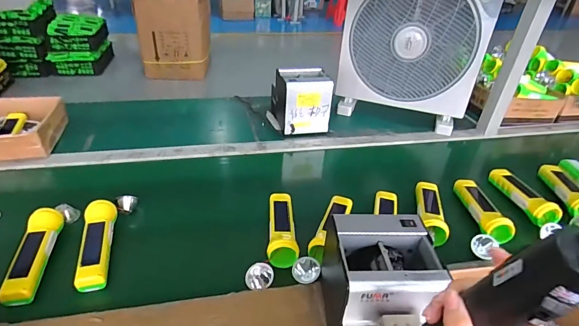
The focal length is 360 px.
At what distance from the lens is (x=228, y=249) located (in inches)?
41.42

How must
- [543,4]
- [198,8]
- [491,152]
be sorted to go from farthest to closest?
1. [198,8]
2. [491,152]
3. [543,4]

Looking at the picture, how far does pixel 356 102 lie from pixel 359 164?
0.201 meters

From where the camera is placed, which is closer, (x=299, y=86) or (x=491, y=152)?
(x=299, y=86)

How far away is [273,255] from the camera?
594 millimetres

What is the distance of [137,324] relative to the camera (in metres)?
0.502

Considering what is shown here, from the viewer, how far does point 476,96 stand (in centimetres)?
112.6

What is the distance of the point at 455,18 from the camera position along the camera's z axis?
0.902 m

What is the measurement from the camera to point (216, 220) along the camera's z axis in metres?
1.035

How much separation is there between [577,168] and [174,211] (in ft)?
3.215

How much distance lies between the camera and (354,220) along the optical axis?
0.486m

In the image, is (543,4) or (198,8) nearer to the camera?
(543,4)

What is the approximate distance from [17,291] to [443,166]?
104.8 centimetres

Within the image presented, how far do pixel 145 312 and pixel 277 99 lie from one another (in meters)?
0.643

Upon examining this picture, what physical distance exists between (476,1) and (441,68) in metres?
0.166

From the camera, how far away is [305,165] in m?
1.033

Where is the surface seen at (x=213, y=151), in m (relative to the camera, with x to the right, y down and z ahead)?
(-0.186, -0.028, 0.882)

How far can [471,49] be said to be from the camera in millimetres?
917

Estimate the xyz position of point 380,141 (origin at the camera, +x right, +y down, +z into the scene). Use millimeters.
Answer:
(243, -57, 982)

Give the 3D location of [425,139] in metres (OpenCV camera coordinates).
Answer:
(0.367, -0.063, 0.991)

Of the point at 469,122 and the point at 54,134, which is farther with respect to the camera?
the point at 469,122

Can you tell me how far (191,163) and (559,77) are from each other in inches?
44.25

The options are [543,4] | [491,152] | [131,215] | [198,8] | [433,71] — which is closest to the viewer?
[131,215]
